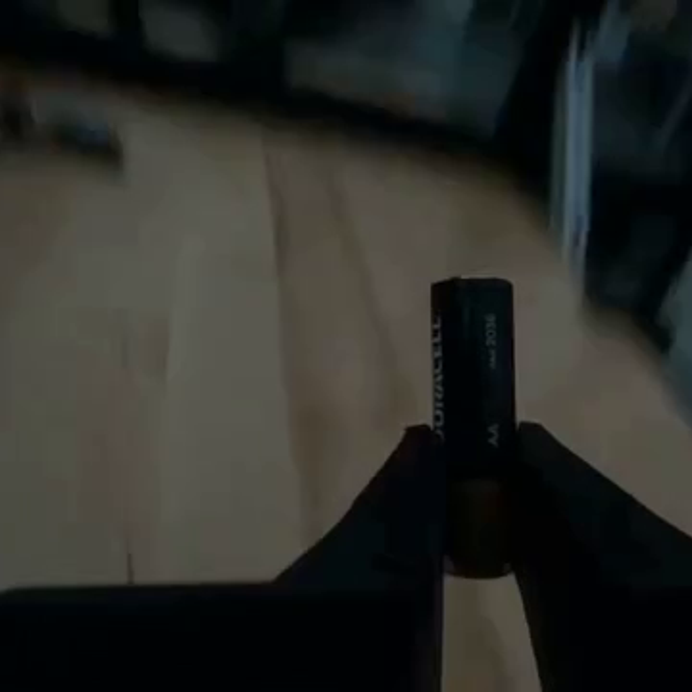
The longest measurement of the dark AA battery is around 1.9 inches.
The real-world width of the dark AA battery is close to 0.5 inches.
